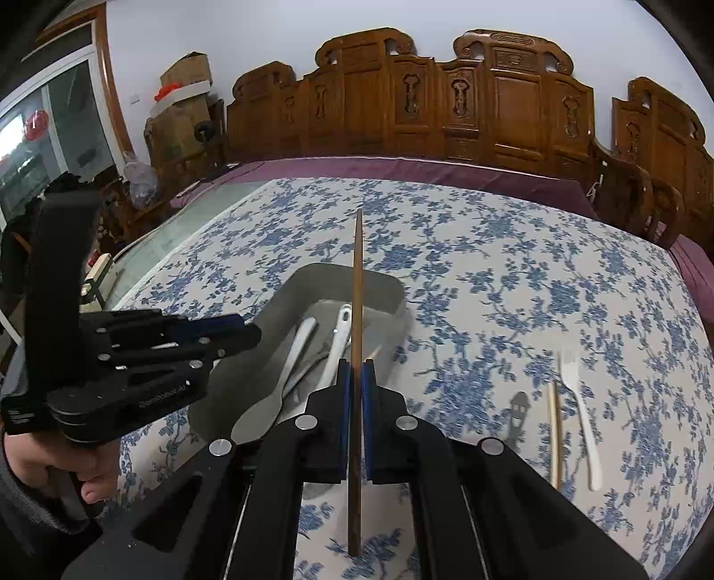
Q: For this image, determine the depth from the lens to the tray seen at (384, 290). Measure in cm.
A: 27.2 centimeters
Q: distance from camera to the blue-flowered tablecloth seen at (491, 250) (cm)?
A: 35.7 centimeters
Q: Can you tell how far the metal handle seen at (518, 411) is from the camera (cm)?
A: 19.5 centimeters
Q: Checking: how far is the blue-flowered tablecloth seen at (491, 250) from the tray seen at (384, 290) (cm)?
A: 19.8 centimeters
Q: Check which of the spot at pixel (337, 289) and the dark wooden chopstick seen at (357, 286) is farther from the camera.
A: The spot at pixel (337, 289)
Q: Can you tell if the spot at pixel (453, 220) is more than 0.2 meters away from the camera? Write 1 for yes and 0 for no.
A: 1
